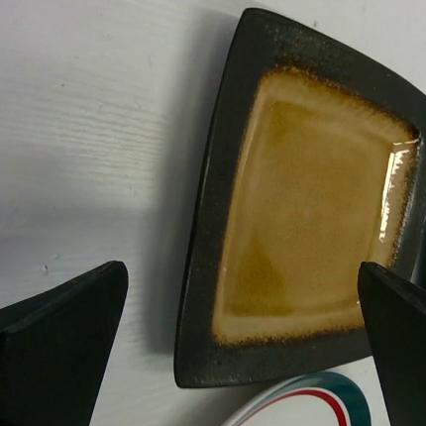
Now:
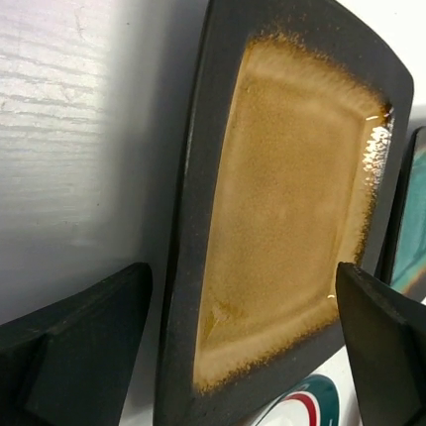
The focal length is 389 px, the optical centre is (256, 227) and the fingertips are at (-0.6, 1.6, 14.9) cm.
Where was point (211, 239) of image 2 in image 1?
[234, 221]
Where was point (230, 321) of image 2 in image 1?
[252, 296]
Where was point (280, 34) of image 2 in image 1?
[293, 66]
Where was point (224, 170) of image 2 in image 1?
[249, 168]
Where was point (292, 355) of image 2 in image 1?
[312, 343]
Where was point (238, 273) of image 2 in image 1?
[261, 257]
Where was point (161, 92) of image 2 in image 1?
[204, 106]
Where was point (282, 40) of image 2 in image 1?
[295, 71]
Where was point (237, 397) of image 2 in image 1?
[252, 360]
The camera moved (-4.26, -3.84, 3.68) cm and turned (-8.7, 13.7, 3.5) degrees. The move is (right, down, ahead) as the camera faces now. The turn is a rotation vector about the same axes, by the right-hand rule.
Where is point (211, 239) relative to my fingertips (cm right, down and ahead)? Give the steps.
In image 1: (234, 221)
Lens distortion: small
With the camera's turn undone = (234, 221) rotated by (8.7, -13.7, -3.5) degrees = (134, 164)
Shift in x = 134 - 211 = -77 px
Pixels from centre = 134 - 256 = -122 px
Depth = (focal length * move right - pixels from centre * move ahead) / shift = (389 * (-4.26) - (-122) * 3.68) / (-77) = (-1657.14 - (-448.96)) / (-77) = -1208.18 / (-77) = 15.7 cm
Right of the camera = (x - centre x) * depth / focal length = (211 - 256) * 15.7 / 389 = -1.8 cm
Down from the camera = (y - centre y) * depth / focal length = (239 - 227) * 15.7 / 389 = 0.5 cm
Offset = (right, down, depth) - fingertips = (-1.8, 0.5, 15.7) - (-0.6, 1.6, 14.9) = (-1.2, -1.1, 0.8) cm
Between the fingers? maybe
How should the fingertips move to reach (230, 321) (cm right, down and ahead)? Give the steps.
In image 1: (252, 296)
Lens distortion: small
With the camera's turn undone = (252, 296) rotated by (8.7, -13.7, -3.5) degrees = (160, 240)
Shift in y = 240 - 321 = -81 px
Pixels from centre = 240 - 227 = 13 px
Depth = (focal length * move down - pixels from centre * move ahead) / shift = (389 * (-3.84) - 13 * 3.68) / (-81) = (-1493.76 - 47.84) / (-81) = -1541.6 / (-81) = 19.0 cm
Right of the camera = (x - centre x) * depth / focal length = (230 - 256) * 19.0 / 389 = -1.3 cm
Down from the camera = (y - centre y) * depth / focal length = (321 - 227) * 19.0 / 389 = 4.6 cm
Offset = (right, down, depth) - fingertips = (-1.3, 4.6, 19.0) - (-0.6, 1.6, 14.9) = (-0.7, 3.0, 4.1) cm
Between the fingers? no
